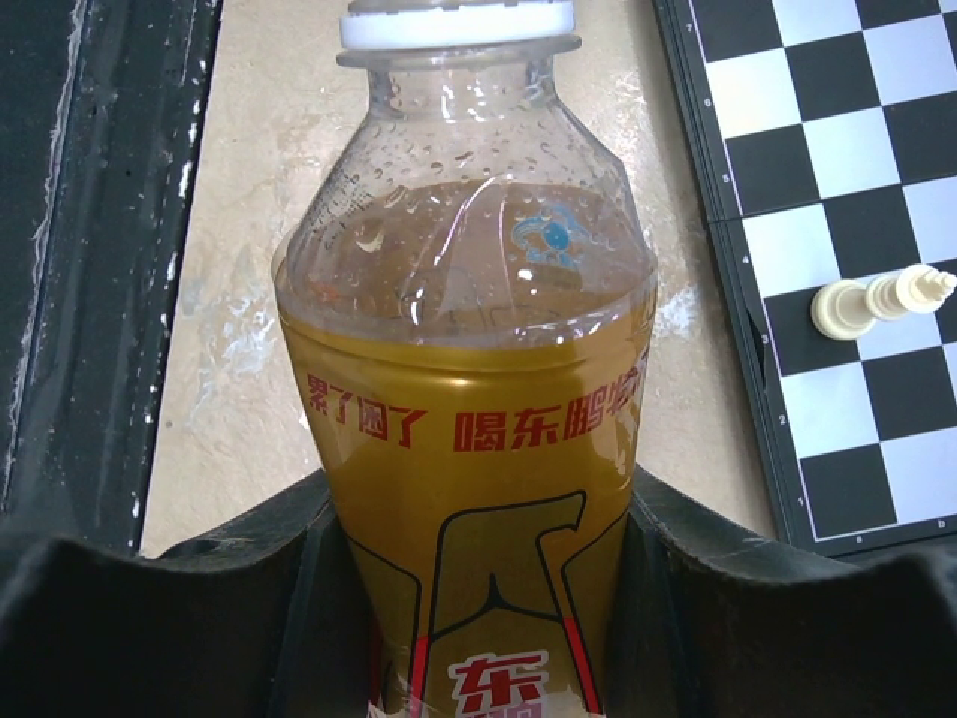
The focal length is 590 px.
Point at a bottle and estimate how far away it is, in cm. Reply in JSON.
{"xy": [467, 269], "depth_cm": 6.8}
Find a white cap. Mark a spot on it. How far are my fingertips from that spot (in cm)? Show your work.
Where the fingertips would meet: pixel (484, 439), depth: about 14.9 cm
White cap: pixel (464, 23), depth: about 6.5 cm
Ahead = object depth - fingertip depth = 6.5 - 14.9 = -8.4 cm
Right of the fingertips: about -0.2 cm
Down from the fingertips: about -5.6 cm
Total distance = sqrt(ahead^2 + right^2 + down^2) = sqrt((-8.4)^2 + (-0.2)^2 + (-5.6)^2) = 10.1 cm
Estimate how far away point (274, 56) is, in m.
0.286
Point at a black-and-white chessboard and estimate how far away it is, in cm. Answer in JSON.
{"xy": [818, 103], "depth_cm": 25.7}
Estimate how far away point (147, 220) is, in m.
0.280
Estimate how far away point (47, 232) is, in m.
0.276
